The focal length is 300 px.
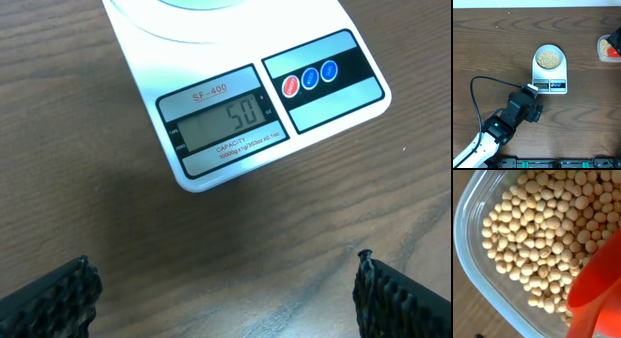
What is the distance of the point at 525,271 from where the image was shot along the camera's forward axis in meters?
0.171

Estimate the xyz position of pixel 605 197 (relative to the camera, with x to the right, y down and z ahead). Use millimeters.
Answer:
(37, -30, 159)

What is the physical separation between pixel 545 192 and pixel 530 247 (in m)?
0.032

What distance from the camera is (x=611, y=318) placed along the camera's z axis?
0.352 feet

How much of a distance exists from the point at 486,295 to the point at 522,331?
0.028m

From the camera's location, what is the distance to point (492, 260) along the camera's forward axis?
17.6cm

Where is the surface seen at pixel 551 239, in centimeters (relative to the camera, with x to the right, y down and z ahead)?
(0.9, -0.8, 17.2)

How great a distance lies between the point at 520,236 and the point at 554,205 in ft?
0.084

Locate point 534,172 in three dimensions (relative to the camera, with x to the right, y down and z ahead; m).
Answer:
(-0.001, -0.045, 0.168)

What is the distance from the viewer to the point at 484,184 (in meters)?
0.160

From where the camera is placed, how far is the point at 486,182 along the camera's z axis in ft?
0.525

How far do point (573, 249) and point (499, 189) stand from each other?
0.172ft

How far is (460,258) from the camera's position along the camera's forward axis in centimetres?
17.0

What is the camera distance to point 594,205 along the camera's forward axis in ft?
0.536

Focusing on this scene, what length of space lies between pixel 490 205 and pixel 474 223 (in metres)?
0.013

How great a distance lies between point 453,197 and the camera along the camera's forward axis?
0.821 ft

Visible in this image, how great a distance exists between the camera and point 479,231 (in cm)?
17.3

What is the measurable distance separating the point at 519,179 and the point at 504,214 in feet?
0.068
